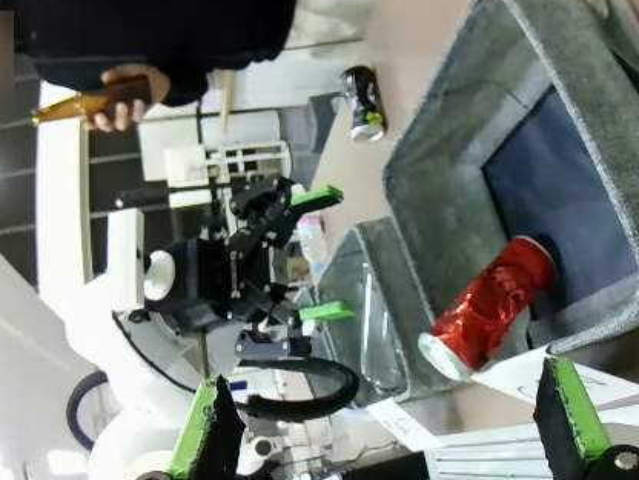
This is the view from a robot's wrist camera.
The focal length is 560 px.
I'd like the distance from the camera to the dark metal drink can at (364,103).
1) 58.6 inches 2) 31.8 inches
2)
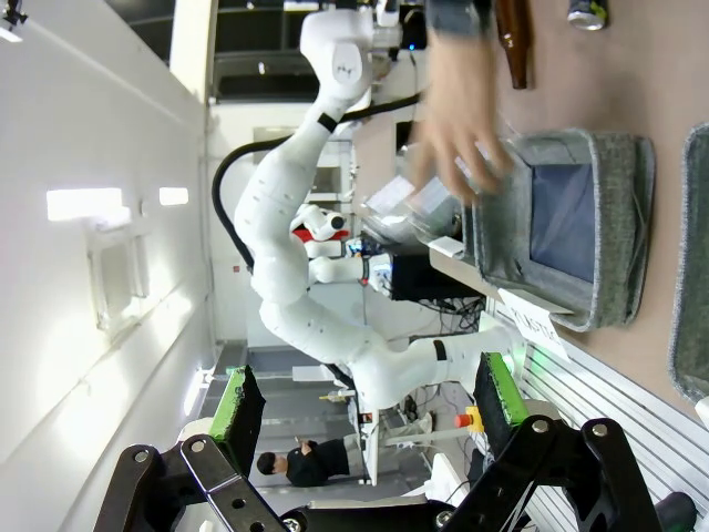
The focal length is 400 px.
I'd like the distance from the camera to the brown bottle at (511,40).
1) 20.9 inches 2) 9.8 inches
1)
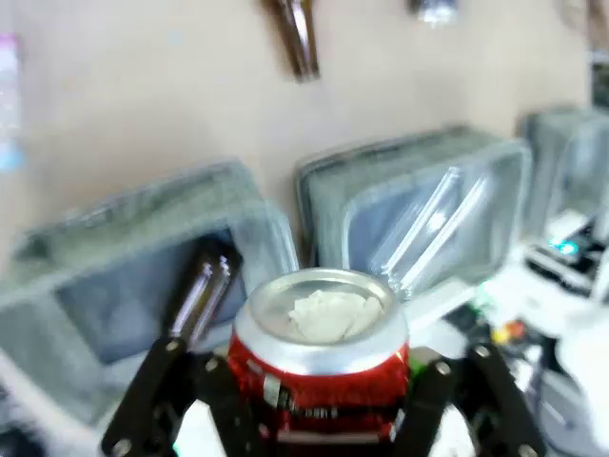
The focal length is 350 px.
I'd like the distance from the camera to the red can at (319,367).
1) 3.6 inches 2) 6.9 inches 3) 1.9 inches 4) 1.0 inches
1)
